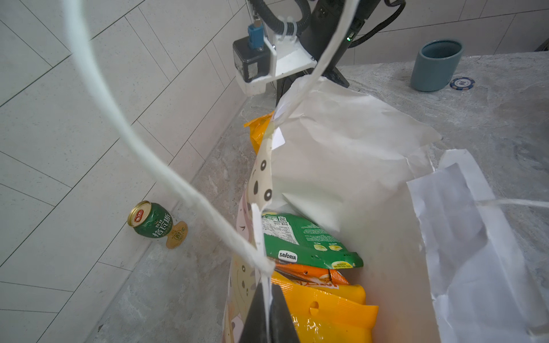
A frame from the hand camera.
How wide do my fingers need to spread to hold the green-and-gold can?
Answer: I'd estimate 3.3 in.
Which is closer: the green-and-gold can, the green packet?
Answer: The green packet sits closer.
